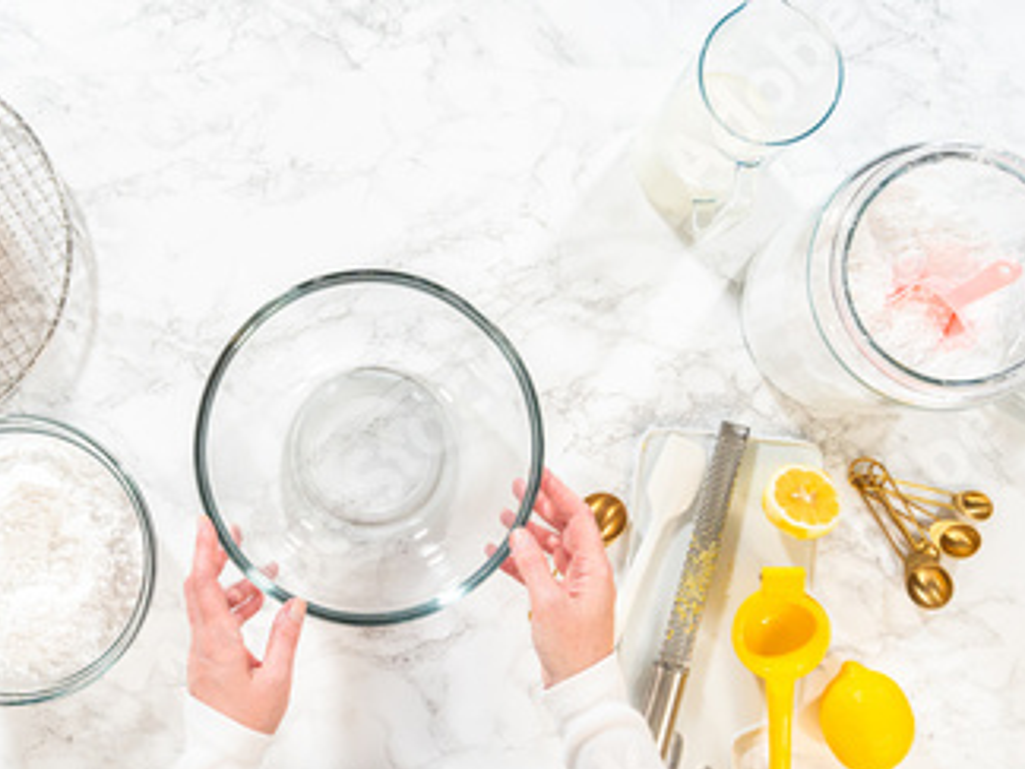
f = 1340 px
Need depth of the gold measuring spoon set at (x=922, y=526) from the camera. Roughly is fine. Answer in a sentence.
It's 114 cm away.
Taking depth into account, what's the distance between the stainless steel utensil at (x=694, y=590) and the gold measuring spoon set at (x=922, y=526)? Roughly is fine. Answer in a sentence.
That's roughly 22 cm.
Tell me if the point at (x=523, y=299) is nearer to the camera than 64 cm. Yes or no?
no
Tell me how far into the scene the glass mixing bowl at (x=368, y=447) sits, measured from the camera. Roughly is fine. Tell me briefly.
105 cm, roughly.
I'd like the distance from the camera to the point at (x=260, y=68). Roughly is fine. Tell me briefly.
Approximately 116 cm.
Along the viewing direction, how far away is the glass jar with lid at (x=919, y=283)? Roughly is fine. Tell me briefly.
Somewhere near 101 cm.
